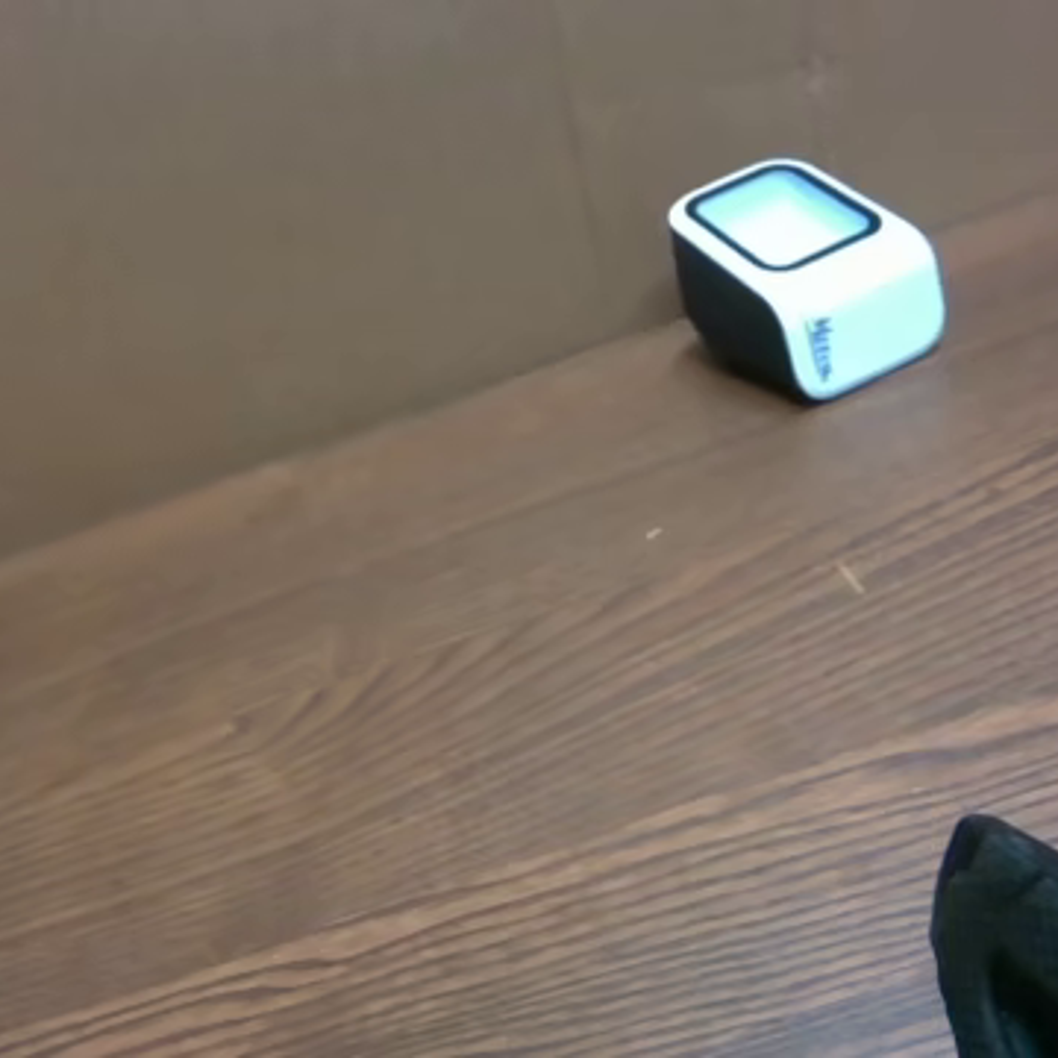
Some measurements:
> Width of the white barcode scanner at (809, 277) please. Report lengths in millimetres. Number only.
117
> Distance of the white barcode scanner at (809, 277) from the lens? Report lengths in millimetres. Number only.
459
